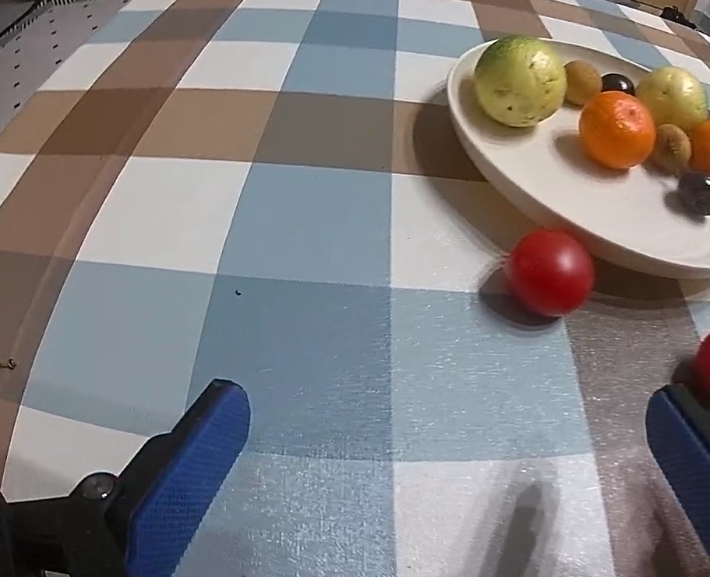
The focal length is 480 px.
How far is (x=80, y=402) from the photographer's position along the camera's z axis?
141 mm

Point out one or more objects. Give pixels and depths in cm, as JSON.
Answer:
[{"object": "desk", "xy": [321, 132], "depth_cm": 23.0}]

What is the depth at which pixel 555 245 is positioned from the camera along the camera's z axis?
0.505 feet

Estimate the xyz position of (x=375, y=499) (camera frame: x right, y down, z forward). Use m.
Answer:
(0.004, 0.061, 0.130)

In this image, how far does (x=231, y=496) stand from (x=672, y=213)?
9.21 inches

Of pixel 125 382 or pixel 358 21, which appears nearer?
pixel 125 382

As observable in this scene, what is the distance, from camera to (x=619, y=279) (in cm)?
18.1

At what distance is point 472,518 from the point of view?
0.414 feet

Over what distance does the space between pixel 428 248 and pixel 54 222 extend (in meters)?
0.168

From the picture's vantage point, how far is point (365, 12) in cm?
33.1

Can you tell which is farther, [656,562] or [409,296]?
[409,296]

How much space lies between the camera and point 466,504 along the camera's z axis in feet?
0.423

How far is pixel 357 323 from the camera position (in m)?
0.166

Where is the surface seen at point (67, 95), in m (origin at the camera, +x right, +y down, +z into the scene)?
(-0.189, -0.113, 0.247)

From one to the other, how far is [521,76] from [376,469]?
0.598 feet

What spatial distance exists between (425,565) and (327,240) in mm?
122

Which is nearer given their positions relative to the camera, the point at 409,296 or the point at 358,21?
the point at 409,296

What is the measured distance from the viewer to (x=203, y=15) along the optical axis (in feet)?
1.038
